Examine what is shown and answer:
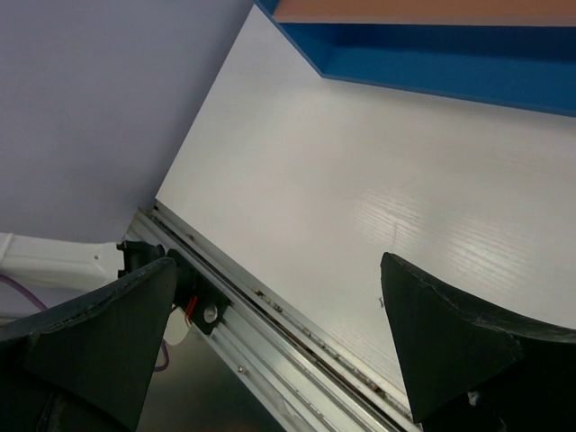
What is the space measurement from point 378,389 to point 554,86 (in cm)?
37.1

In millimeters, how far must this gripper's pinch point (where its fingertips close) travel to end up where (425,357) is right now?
68

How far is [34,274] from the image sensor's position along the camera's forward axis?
437 mm

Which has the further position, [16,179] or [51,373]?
[16,179]

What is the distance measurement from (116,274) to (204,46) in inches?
20.76

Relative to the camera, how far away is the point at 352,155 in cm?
49.9

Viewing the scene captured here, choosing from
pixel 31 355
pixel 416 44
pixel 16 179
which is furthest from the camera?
pixel 16 179

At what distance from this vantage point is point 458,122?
0.423m

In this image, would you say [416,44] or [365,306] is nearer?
[365,306]

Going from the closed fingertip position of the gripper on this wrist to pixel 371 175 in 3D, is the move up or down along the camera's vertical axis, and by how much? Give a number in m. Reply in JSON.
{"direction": "up", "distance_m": 0.077}

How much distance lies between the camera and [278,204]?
1.813 feet

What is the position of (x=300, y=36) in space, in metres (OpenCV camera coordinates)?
(0.015, -0.262, 0.508)

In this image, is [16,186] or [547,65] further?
[16,186]

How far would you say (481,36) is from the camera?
42.6 centimetres

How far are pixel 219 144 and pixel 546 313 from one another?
573 millimetres

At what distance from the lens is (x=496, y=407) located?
6.7cm

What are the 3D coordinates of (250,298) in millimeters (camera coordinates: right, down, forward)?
(-59, 121, 542)

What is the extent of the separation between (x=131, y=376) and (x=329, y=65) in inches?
21.56

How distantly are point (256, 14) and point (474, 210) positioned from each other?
0.621 metres

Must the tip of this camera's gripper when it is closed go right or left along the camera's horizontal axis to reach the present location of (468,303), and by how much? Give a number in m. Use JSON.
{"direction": "right", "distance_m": 0.051}

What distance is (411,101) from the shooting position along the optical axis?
0.469 m

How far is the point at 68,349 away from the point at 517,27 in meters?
0.513

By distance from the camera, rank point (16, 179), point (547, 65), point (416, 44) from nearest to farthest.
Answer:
1. point (547, 65)
2. point (416, 44)
3. point (16, 179)

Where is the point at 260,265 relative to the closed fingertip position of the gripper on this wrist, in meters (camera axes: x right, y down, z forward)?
(-0.039, 0.052, 0.390)

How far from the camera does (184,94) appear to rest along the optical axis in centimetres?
77.0

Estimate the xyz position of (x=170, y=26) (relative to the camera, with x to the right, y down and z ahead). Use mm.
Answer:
(-237, -383, 701)

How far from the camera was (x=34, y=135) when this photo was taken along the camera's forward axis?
0.621m
